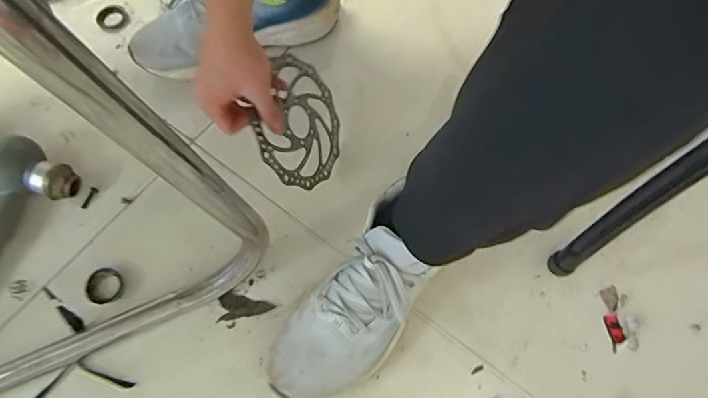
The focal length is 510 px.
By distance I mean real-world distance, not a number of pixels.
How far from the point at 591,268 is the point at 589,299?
35 millimetres

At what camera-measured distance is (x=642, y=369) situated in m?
0.527

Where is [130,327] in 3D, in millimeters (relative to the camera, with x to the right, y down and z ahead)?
(-236, 135, 534)

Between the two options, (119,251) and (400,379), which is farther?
(119,251)

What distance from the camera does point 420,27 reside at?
74.1 centimetres

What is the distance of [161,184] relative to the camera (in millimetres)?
623

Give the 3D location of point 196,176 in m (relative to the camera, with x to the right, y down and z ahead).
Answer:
(-0.108, -0.015, 0.347)

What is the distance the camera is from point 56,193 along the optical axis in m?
0.589

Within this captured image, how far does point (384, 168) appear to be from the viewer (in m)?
0.642

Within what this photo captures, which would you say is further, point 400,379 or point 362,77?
point 362,77

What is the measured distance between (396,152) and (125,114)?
422 millimetres

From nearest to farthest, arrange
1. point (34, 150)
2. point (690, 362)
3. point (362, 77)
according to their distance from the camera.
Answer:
point (690, 362) < point (34, 150) < point (362, 77)

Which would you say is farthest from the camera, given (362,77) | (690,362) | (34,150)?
(362,77)

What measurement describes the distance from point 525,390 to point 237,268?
0.324 meters

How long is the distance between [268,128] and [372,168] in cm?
16.0

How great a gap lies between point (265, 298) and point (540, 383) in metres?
0.305

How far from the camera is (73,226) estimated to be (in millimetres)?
603

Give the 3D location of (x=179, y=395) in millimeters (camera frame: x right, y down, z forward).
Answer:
(-182, 204, 527)

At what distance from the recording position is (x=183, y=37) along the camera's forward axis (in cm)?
63.7

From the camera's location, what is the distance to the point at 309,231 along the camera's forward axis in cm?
59.7

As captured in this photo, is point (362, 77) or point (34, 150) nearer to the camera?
point (34, 150)

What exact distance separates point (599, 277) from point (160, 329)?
490 millimetres

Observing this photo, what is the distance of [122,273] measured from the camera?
0.582 m
